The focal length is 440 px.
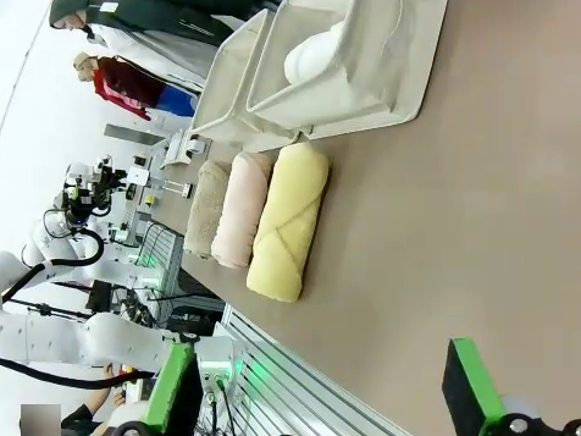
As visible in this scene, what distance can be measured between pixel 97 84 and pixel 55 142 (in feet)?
4.302

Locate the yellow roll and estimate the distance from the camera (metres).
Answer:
[286,221], 0.610 metres

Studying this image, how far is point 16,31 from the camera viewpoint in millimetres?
4135

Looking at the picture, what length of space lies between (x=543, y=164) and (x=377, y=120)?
241 mm

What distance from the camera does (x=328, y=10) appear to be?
668 mm

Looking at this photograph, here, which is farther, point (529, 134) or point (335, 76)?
point (335, 76)

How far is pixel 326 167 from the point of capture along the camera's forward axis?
0.626 metres

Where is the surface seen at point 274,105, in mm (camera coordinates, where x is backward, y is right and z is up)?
(-603, -24, 156)

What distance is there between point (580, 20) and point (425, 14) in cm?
22.1

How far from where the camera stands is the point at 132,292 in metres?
2.126

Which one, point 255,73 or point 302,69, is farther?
point 255,73

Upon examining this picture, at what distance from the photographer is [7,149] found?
416.4 cm

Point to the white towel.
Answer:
(317,53)

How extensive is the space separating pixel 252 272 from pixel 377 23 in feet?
1.216

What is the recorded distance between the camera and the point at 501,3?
1.385ft

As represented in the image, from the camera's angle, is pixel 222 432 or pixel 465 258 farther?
pixel 222 432

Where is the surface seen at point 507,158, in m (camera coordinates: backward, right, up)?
(-0.375, 0.200, 0.058)

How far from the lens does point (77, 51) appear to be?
4.474m

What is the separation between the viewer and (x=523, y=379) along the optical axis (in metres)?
0.302
